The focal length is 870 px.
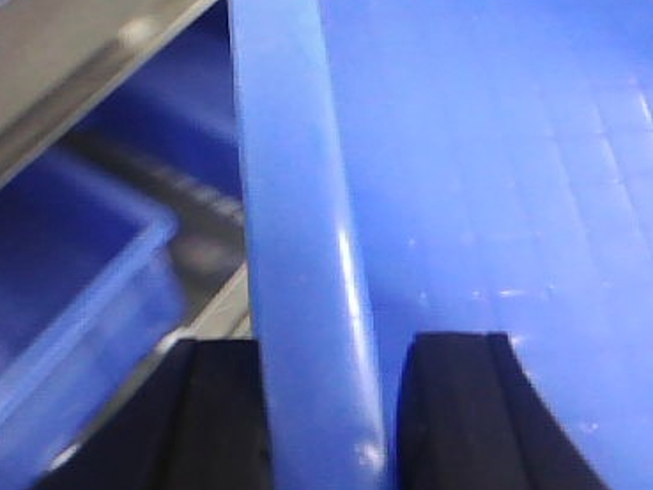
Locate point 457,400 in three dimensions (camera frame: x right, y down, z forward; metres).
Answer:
(0.014, 0.016, 0.095)

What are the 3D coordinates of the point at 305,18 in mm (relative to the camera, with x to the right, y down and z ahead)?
(-3, -36, 136)

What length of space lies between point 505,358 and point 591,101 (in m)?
0.241

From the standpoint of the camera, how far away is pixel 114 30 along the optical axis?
499mm

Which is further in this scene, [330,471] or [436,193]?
[436,193]

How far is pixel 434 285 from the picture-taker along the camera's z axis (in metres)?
0.285

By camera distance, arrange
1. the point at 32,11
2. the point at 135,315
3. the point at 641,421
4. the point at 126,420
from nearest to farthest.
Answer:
the point at 126,420
the point at 641,421
the point at 32,11
the point at 135,315

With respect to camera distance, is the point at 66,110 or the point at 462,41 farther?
the point at 66,110

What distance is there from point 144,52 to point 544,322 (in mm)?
360

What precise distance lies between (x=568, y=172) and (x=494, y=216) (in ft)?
0.117

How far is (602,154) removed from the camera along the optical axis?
317 mm

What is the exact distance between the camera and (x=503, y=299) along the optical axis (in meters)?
0.275

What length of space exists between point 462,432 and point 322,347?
0.086ft

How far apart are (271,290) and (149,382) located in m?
0.021

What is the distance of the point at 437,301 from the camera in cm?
27.7

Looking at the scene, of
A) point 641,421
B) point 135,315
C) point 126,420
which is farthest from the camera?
point 135,315

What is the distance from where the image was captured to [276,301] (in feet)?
0.386

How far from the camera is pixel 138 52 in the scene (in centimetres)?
54.6

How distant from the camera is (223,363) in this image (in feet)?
0.345

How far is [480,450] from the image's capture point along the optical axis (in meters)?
0.088

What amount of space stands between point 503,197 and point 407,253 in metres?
0.046

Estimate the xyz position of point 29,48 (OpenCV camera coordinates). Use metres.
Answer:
(-0.157, -0.103, 0.452)

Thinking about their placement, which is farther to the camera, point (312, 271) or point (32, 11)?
point (32, 11)
